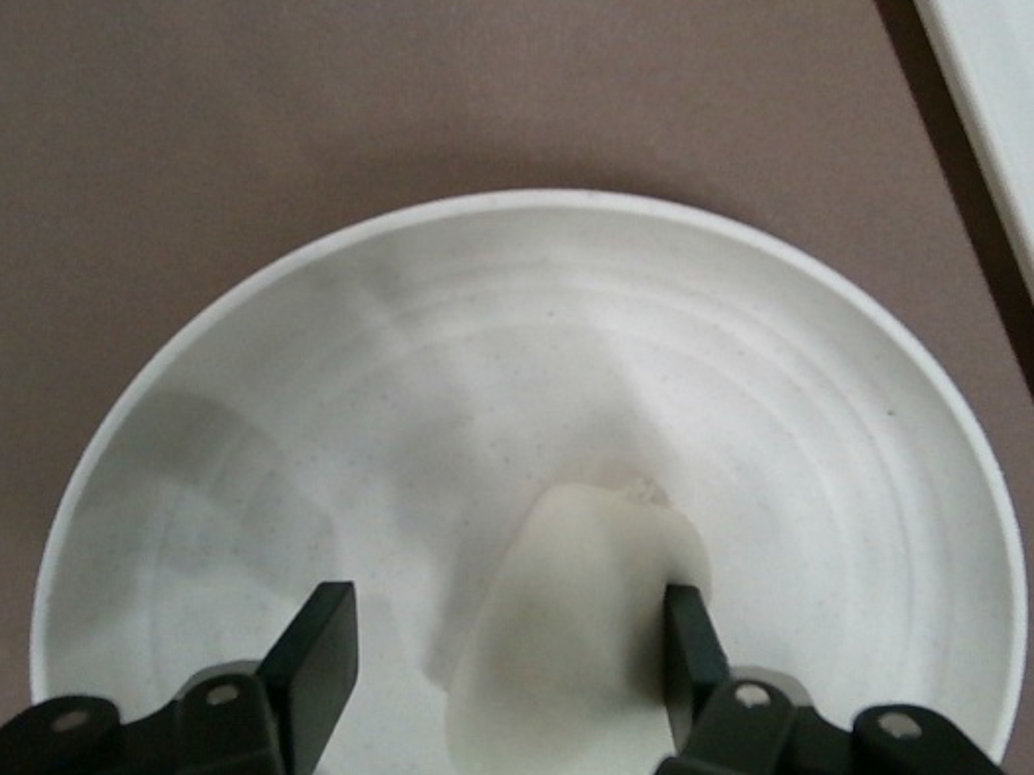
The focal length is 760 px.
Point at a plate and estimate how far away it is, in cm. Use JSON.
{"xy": [364, 416], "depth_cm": 15.6}
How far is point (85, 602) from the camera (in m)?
0.140
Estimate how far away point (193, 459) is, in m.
0.145
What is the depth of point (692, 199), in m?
0.157
